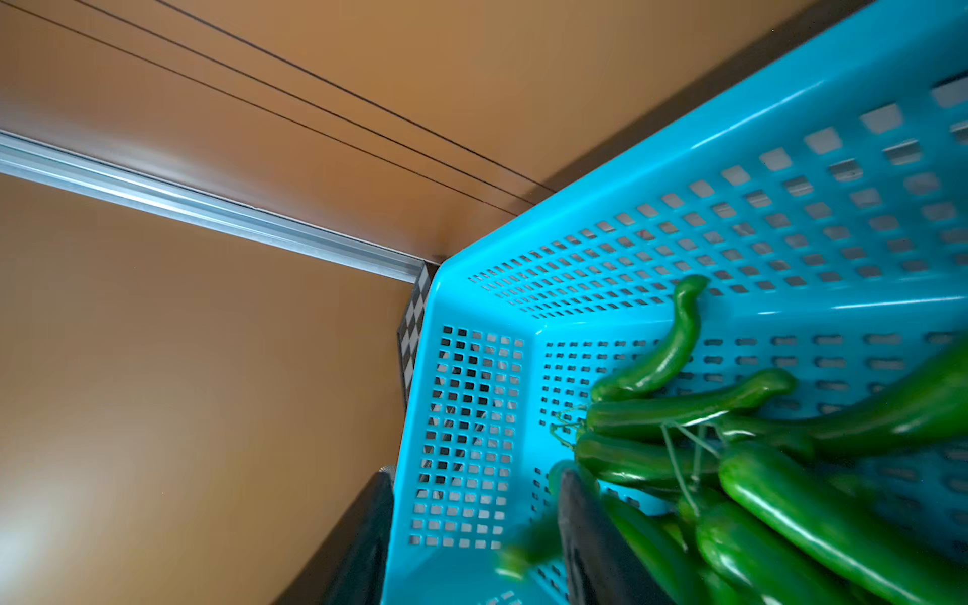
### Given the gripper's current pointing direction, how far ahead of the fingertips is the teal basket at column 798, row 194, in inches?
2.1

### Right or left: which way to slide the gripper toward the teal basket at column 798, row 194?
right

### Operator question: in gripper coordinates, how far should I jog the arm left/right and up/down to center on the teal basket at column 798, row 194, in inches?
right: 4.3, then up: 2.6

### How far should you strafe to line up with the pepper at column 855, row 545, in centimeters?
right: 11.1

